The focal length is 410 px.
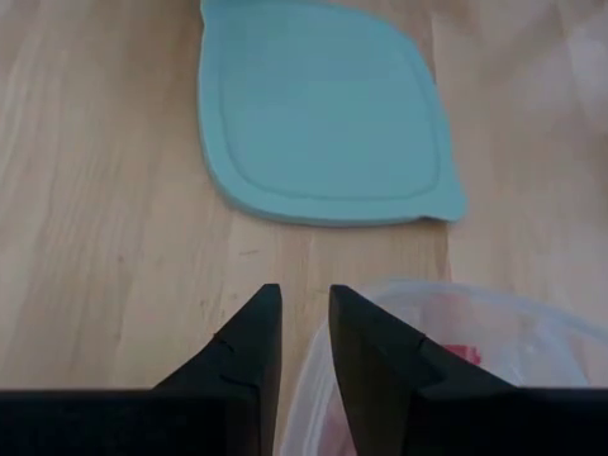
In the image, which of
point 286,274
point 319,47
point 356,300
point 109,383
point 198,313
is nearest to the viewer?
point 356,300

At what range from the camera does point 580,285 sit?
10.72 inches

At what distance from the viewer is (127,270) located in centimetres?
18.8

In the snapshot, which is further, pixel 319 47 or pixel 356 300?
pixel 319 47

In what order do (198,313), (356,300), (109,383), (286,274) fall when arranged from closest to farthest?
(356,300) → (109,383) → (198,313) → (286,274)

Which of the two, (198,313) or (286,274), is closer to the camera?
(198,313)

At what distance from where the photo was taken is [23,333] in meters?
0.165

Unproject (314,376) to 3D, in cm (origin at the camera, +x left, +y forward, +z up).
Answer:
(-0.5, 19.9, -7.2)

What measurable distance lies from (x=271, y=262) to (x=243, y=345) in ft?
0.469

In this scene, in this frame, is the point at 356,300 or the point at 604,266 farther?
the point at 604,266

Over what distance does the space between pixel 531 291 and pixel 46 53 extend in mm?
313

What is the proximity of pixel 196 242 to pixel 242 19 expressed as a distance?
6.18 inches

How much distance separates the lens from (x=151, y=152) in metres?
0.213

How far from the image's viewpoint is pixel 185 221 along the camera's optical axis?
0.676 feet

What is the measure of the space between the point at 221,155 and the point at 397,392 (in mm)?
180

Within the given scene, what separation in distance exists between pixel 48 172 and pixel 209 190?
0.261 ft

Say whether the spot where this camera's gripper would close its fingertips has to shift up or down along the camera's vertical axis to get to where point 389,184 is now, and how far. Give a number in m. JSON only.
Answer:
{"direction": "up", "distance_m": 0.046}

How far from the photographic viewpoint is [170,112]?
226 mm

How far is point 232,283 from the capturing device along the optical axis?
0.664 feet

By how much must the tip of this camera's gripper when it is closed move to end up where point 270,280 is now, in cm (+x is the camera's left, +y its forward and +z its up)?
(1.8, 9.9, -0.7)

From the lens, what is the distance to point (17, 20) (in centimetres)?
21.6

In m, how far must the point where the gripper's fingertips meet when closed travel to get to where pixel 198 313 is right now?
0.099

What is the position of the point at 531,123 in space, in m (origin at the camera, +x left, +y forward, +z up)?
(-0.166, 0.315, 0.077)

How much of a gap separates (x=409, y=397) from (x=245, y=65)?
0.773ft

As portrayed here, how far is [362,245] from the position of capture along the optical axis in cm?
23.3

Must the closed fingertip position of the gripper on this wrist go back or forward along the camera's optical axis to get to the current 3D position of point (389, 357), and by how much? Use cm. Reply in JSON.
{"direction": "back", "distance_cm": 4.2}

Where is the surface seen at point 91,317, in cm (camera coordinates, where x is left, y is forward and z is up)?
(9.6, 17.6, -4.0)
